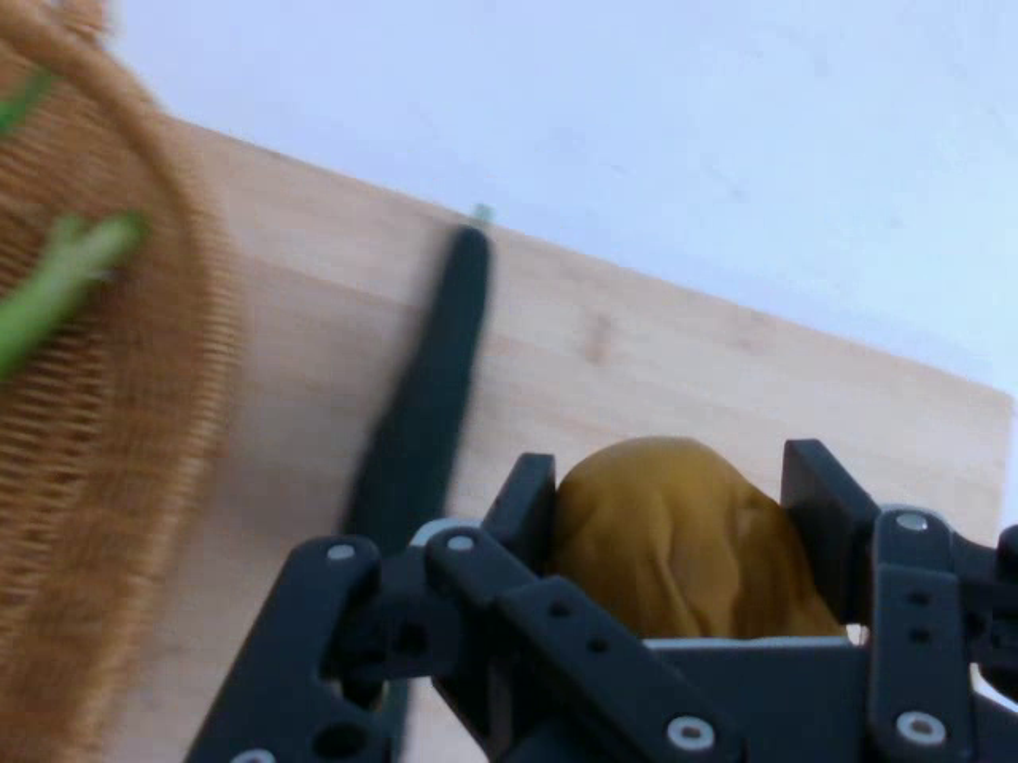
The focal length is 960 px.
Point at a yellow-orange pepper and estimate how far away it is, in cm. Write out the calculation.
Position in the image: (684, 539)
Endpoints: (554, 538), (799, 538)
Apparent size = 799 − 554 = 245 px
Real size ≈ 4.4 cm
Depth = focal length × real size ÷ apparent size = 960 × 4.4 ÷ 245 = 17.2 cm
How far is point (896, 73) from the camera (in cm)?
45.8
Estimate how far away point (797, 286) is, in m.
0.422
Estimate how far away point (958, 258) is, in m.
0.443
